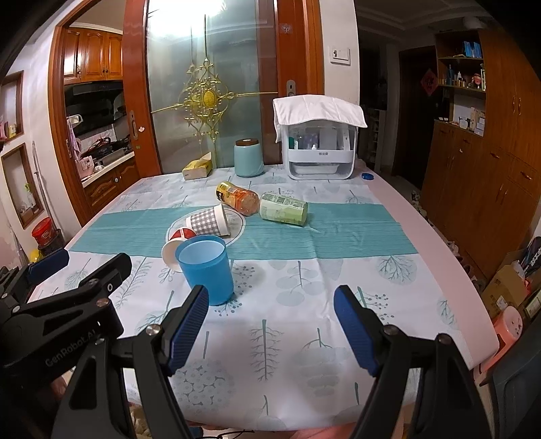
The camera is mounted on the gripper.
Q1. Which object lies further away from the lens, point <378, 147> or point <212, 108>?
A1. point <378, 147>

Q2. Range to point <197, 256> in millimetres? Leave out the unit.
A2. 278

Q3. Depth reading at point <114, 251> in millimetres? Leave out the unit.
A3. 426

